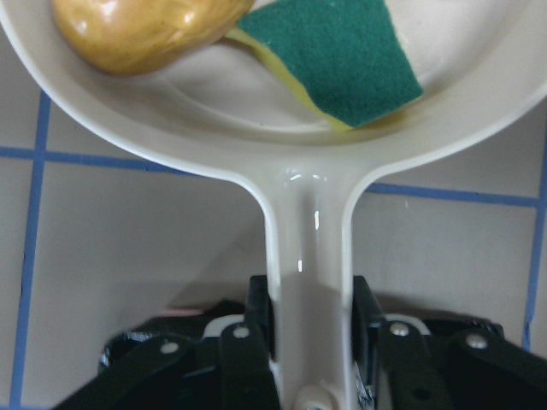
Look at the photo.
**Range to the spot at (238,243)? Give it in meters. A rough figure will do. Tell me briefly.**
Its depth is about 0.35 metres.

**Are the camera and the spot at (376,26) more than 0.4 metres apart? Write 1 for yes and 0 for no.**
0

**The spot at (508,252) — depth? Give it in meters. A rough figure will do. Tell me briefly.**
The camera is 0.38 metres from the spot at (508,252).

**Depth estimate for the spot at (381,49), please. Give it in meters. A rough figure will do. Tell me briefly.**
Roughly 0.19 metres.

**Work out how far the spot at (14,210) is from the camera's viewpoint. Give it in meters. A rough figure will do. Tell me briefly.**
Somewhere near 0.34 metres.

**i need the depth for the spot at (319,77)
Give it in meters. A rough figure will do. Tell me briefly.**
0.20 metres, roughly.

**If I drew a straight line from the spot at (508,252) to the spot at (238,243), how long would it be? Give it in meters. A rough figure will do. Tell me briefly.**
roughly 0.25 metres

